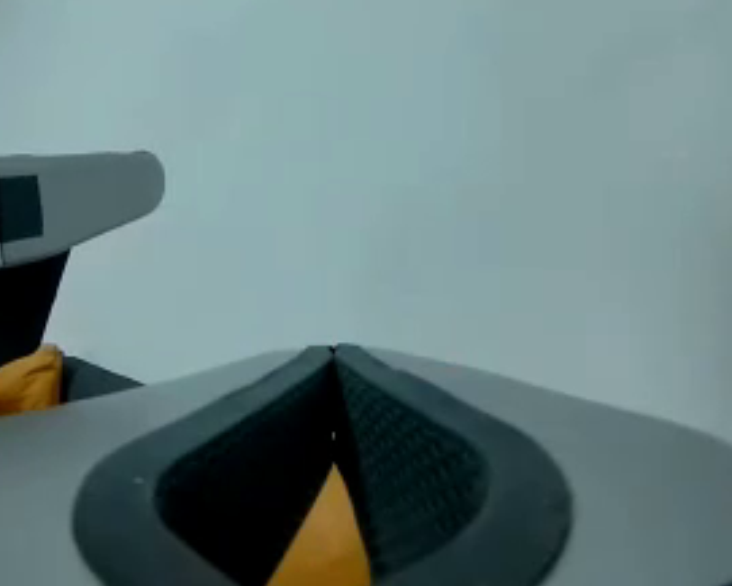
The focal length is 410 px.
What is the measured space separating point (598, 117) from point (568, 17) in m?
0.15

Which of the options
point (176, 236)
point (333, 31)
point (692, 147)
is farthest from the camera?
point (176, 236)

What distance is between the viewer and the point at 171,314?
788 millimetres

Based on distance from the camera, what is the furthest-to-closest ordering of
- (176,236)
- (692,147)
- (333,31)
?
(176,236) → (333,31) → (692,147)

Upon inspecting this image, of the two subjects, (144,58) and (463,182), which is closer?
(463,182)

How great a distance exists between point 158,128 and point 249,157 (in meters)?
0.26

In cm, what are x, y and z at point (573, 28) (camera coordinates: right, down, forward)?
(29.6, -33.3, 44.4)

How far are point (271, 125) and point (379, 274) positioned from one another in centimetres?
31.3

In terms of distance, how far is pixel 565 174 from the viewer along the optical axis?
0.50m

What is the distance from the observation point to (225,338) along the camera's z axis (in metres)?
0.75

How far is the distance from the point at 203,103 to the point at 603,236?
71.1 centimetres

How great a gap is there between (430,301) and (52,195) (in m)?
0.53

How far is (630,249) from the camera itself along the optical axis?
1.613ft

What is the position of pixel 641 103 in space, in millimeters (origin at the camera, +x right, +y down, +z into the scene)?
(366, -215, 441)

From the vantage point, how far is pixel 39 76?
87.2cm

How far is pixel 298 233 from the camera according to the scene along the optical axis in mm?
663

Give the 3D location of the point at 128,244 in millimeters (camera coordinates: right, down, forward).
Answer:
(-508, -78, 808)

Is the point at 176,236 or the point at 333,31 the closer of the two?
the point at 333,31

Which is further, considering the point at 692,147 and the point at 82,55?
the point at 82,55

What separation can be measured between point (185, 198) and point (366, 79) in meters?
0.42

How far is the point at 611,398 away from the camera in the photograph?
53.9 cm

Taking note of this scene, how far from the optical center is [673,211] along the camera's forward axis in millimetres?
460

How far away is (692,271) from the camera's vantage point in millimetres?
467
